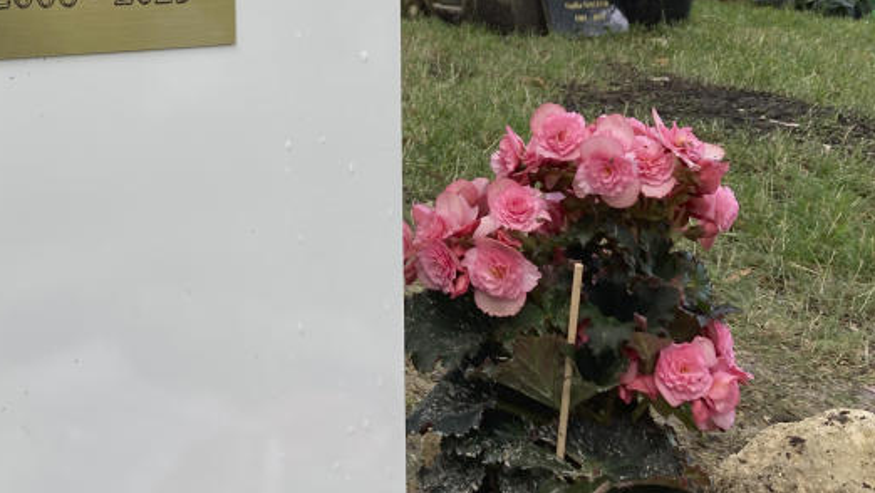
### Whats the length of the pink flower cluster at [560, 198]
In centimetres, please.
26.1 cm

### Depth estimate for the wooden plant stake at [569, 359], please. In centimetres, please.
111.9 cm

### Quick one: depth of the pink flower cluster at [560, 198], in centimetres?
116.4 cm

